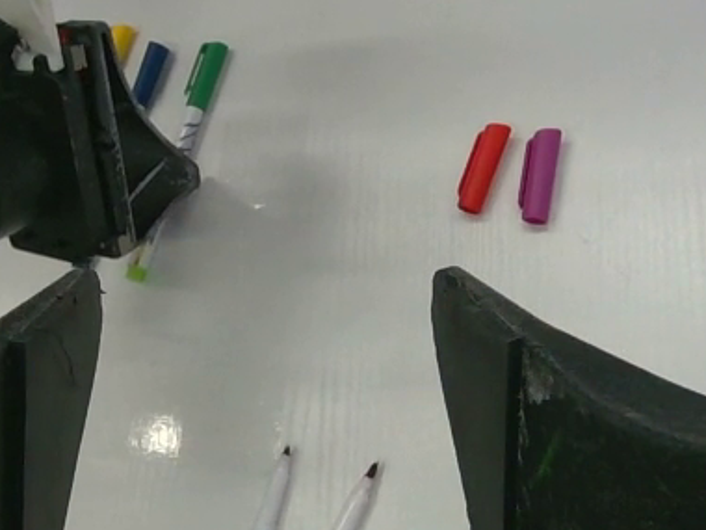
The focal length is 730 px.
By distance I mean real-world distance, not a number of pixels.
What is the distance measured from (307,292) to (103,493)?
0.138 meters

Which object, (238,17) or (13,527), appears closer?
(13,527)

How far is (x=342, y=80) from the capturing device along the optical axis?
0.376 m

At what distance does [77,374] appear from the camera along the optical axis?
12.8cm

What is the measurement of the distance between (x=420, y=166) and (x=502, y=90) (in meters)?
0.052

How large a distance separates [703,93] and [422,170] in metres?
0.122

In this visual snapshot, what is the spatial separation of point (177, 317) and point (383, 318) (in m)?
0.106

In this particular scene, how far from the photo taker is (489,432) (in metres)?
0.117

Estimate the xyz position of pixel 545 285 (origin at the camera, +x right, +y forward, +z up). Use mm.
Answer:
(80, 318, -8)

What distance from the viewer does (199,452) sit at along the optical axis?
1.116ft

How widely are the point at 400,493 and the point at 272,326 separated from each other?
9.4 centimetres

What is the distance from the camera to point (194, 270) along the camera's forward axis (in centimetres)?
36.9

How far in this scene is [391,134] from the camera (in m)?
0.358

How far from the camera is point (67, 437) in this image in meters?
0.123

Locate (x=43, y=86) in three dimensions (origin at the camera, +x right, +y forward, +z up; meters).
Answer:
(-0.115, 0.257, 0.066)

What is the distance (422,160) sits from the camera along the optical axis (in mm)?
350

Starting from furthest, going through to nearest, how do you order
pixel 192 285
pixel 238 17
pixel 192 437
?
1. pixel 238 17
2. pixel 192 285
3. pixel 192 437

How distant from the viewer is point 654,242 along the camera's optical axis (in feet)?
1.016

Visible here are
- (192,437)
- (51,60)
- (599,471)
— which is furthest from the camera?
(192,437)

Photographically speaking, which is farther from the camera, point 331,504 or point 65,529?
point 65,529

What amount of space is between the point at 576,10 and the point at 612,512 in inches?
12.50

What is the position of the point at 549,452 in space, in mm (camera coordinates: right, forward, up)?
(23, 93, -23)
